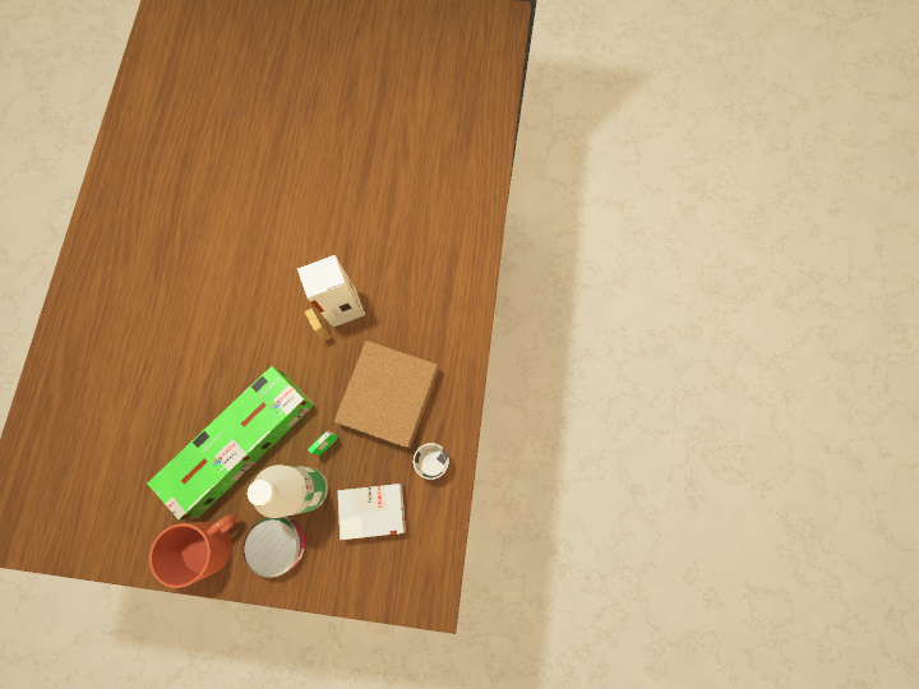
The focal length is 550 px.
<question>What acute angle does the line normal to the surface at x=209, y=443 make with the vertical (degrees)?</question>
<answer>0</answer>
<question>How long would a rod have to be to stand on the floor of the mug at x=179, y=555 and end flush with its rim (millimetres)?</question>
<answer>78</answer>
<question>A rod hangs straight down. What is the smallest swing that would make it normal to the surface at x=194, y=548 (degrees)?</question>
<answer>0</answer>
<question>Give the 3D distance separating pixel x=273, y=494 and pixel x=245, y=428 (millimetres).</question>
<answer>185</answer>
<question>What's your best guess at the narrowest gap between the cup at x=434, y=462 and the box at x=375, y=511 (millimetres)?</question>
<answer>31</answer>
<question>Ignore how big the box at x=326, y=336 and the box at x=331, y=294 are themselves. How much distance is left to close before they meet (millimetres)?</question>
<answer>10</answer>
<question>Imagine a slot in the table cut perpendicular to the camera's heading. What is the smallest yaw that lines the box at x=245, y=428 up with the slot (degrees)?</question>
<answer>46</answer>
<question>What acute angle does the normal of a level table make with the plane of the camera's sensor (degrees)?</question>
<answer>76</answer>
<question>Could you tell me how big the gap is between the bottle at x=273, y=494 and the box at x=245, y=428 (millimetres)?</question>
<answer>55</answer>
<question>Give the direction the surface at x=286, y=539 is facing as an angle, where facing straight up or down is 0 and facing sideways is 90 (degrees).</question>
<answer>0</answer>
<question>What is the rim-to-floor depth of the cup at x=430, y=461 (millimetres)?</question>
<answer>36</answer>
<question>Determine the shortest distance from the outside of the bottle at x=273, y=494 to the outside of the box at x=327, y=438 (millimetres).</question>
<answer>22</answer>
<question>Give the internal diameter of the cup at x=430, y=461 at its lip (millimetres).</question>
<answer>50</answer>
